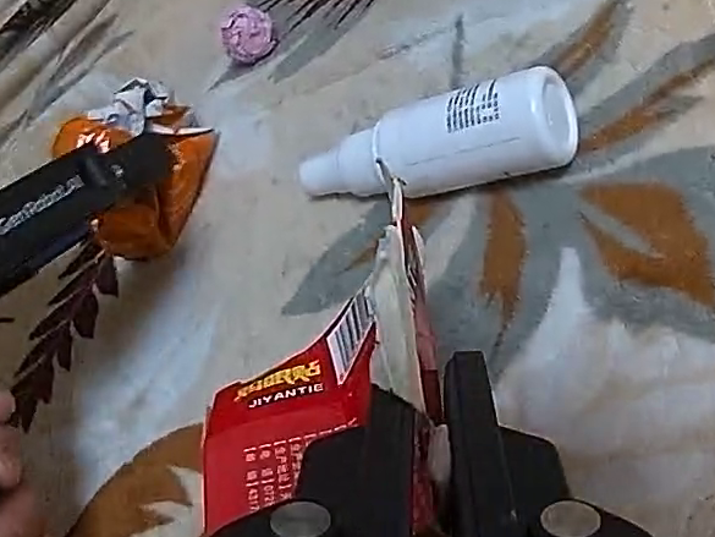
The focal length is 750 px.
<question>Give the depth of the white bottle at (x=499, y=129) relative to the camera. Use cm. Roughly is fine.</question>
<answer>about 21 cm</answer>
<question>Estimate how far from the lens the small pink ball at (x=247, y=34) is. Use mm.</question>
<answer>about 343 mm</answer>
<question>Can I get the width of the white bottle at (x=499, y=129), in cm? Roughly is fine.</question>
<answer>about 3 cm</answer>
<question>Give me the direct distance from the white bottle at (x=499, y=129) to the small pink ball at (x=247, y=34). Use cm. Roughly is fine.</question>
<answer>about 17 cm</answer>
